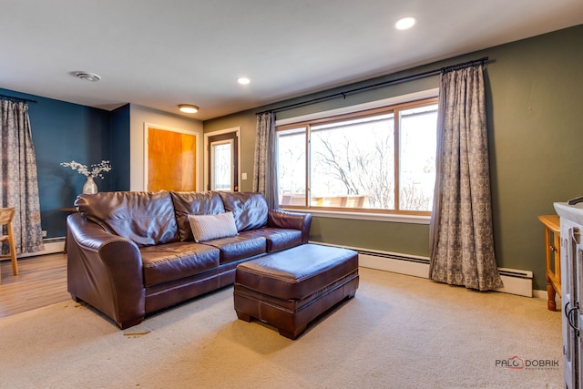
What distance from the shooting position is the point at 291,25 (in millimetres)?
2350

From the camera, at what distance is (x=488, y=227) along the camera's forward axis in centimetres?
265

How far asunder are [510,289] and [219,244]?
112 inches

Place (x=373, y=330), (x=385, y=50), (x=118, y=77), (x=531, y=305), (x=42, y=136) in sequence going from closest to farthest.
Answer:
(x=373, y=330), (x=531, y=305), (x=385, y=50), (x=118, y=77), (x=42, y=136)

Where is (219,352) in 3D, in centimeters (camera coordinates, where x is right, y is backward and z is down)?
(-44, -168, 97)

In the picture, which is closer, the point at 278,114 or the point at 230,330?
the point at 230,330

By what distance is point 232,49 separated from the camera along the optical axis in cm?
275

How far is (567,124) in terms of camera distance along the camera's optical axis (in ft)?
7.86

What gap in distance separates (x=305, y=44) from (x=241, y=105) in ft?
7.31

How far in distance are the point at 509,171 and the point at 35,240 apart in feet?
20.1

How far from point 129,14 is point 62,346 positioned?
8.06 ft

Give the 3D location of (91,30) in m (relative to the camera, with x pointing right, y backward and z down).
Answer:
(-1.76, -2.40, -1.44)

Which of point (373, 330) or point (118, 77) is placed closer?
point (373, 330)

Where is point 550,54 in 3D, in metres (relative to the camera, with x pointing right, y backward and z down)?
(2.35, -2.47, -1.27)

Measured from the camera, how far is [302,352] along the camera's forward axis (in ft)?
5.49

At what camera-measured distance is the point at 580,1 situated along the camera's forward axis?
80.3 inches

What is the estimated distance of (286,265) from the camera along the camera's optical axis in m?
2.02

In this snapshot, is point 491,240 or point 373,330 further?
point 491,240

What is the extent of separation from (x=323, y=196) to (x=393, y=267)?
4.54ft

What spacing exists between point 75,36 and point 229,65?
55.6 inches

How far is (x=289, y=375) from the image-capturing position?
4.81 feet

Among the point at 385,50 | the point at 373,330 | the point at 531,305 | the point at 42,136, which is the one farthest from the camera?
the point at 42,136

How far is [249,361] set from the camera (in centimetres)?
159
